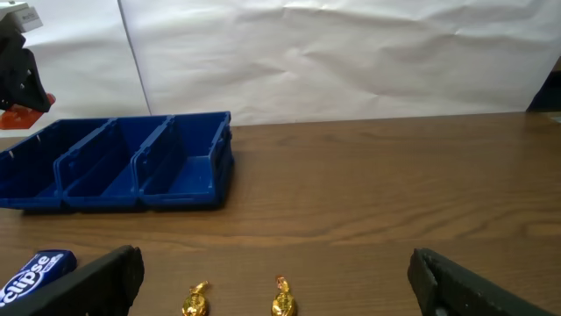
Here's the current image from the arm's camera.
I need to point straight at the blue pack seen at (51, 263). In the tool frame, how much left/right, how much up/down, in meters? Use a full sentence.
It's 0.231 meters left and 0.152 meters down in the gripper's frame.
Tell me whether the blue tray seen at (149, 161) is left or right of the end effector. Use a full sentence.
In the photo, the blue tray seen at (149, 161) is found to the left of the gripper.
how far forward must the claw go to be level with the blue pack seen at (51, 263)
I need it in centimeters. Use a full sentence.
Only counting the approach direction, the blue pack seen at (51, 263) is forward of the fingertip plane by 12.5 centimeters.
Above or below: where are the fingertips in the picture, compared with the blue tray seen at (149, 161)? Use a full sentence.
In the picture, the fingertips are below the blue tray seen at (149, 161).
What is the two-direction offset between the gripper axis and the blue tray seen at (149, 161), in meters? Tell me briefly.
Move the gripper 0.176 meters left and 0.106 meters down.
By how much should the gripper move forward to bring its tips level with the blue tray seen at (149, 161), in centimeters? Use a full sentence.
The blue tray seen at (149, 161) lies ahead of the gripper tips, along the gripper axis, by 25.6 centimeters.
